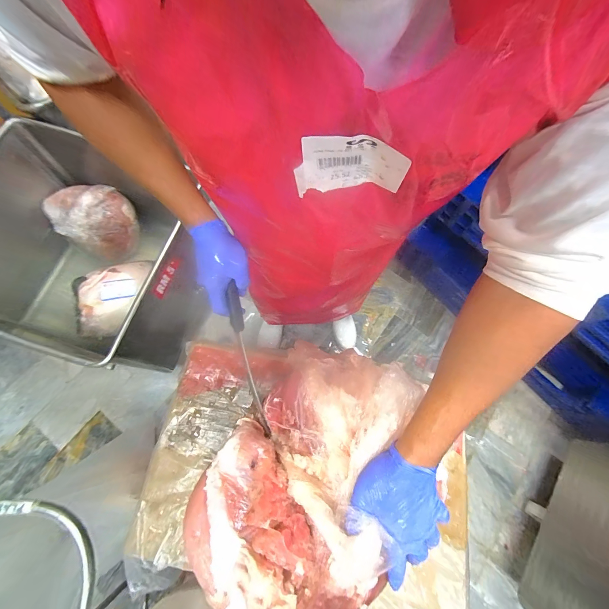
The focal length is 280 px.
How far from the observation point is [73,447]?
1.16m

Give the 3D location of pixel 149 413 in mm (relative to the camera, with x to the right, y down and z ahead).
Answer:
(-668, 468, 1219)

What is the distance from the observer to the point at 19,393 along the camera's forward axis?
3.982 feet

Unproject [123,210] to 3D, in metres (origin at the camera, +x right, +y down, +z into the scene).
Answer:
(-0.705, -0.366, 1.100)

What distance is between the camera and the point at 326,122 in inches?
7.10

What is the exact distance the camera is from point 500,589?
1.02 metres

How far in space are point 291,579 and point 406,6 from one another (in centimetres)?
52.0

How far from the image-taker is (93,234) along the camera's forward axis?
105.0 centimetres

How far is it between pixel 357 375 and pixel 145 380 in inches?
45.54

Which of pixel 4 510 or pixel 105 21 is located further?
pixel 4 510

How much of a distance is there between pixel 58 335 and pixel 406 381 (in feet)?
3.68

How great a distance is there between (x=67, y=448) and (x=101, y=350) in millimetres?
555

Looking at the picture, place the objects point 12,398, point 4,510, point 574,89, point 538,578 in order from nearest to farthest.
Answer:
point 574,89
point 4,510
point 538,578
point 12,398

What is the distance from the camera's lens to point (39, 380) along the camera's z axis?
48.85 inches

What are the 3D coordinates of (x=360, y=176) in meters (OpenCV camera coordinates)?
(0.047, -0.106, 0.235)

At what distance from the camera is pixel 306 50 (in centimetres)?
14.7

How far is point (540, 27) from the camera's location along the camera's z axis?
0.398 ft

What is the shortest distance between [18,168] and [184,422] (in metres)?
1.04

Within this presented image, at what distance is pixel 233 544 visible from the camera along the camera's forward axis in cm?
34.0

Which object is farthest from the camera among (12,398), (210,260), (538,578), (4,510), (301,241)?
(12,398)

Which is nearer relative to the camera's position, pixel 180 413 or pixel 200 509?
pixel 200 509

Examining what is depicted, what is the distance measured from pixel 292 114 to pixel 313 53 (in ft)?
0.12

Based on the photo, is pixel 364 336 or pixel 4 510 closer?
pixel 4 510
